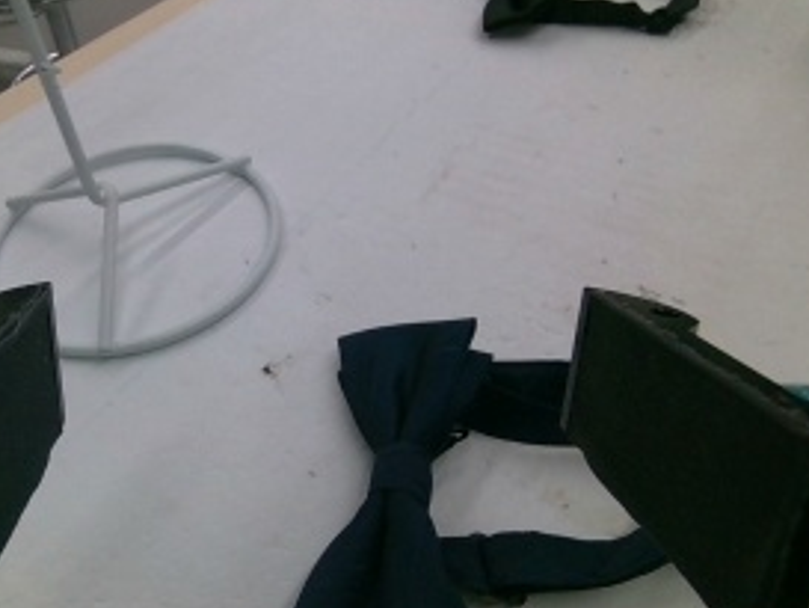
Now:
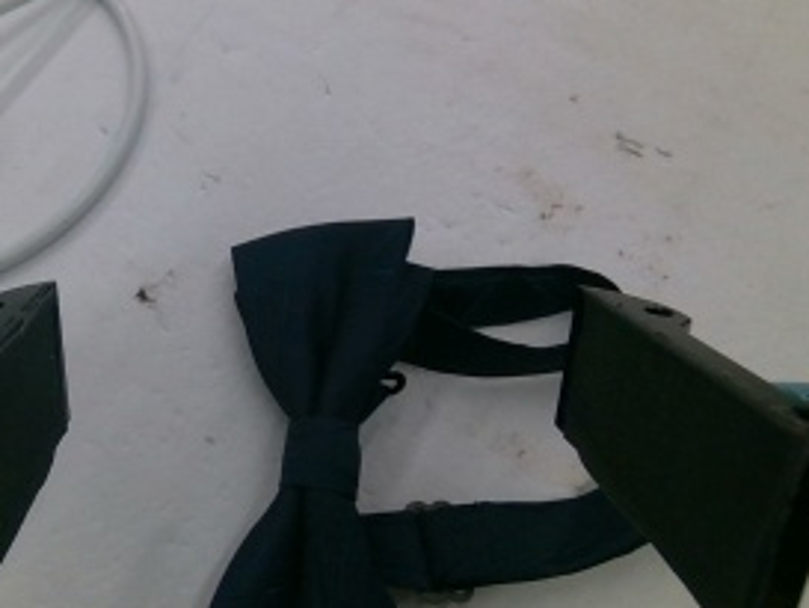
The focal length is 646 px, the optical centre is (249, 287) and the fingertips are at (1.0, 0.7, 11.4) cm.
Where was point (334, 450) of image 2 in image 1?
[412, 466]
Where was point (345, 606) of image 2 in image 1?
[417, 580]
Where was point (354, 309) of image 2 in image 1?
[429, 375]
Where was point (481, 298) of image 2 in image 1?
[530, 383]
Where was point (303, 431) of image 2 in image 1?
[389, 451]
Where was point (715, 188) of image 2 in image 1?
[723, 327]
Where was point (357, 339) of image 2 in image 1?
[431, 393]
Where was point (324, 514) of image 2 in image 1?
[403, 513]
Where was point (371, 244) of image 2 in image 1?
[443, 332]
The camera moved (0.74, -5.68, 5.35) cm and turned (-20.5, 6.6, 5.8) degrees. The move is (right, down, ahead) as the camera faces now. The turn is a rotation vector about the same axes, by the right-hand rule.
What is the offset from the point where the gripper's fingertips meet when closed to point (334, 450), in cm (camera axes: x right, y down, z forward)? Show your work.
In image 1: (412, 466)
Lens distortion: small
With the camera's turn undone = (412, 466) rotated by (20.5, -6.6, -5.8) degrees = (336, 216)
Parallax in y = 216 - 450 = -234 px
Pixels from centre = 216 - 287 = -71 px
Depth = (focal length · move down - pixels from centre · move ahead) / parallax = (646 · (-5.68) - (-71) · 5.35) / (-234) = (-3669.28 - (-379.85)) / (-234) = -3289.43 / (-234) = 14.1 cm
Right of the camera = (x - centre x) · depth / focal length = (334 - 249) · 14.1 / 646 = 1.9 cm
Down from the camera = (y - centre y) · depth / focal length = (450 - 287) · 14.1 / 646 = 3.6 cm
From the fingertips = (right, down, depth) - fingertips = (1.9, 3.6, 14.1) - (1.0, 0.7, 11.4) = (0.9, 2.9, 2.7) cm
Would the fingertips close on that exact spot? no
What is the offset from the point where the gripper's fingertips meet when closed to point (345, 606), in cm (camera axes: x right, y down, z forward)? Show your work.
In image 1: (417, 580)
Lens distortion: small
With the camera's turn undone = (417, 580) rotated by (20.5, -6.6, -5.8) degrees = (343, 315)
Parallax in y = 315 - 606 = -291 px
Pixels from centre = 315 - 287 = 28 px
Depth = (focal length · move down - pixels from centre · move ahead) / parallax = (646 · (-5.68) - 28 · 5.35) / (-291) = (-3669.28 - 149.8) / (-291) = -3819.08 / (-291) = 13.1 cm
Right of the camera = (x - centre x) · depth / focal length = (345 - 249) · 13.1 / 646 = 1.9 cm
Down from the camera = (y - centre y) · depth / focal length = (606 - 287) · 13.1 / 646 = 6.5 cm
From the fingertips = (right, down, depth) - fingertips = (1.9, 6.5, 13.1) - (1.0, 0.7, 11.4) = (0.9, 5.8, 1.7) cm
Would the fingertips close on that exact spot? no
